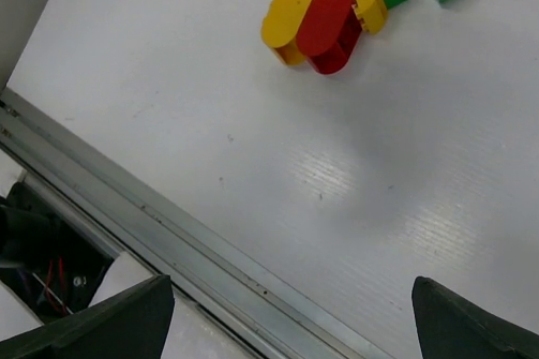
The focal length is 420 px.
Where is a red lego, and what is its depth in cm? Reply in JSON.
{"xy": [330, 30], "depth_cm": 33.6}
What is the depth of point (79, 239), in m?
0.448
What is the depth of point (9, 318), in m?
0.485
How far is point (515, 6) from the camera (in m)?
0.311
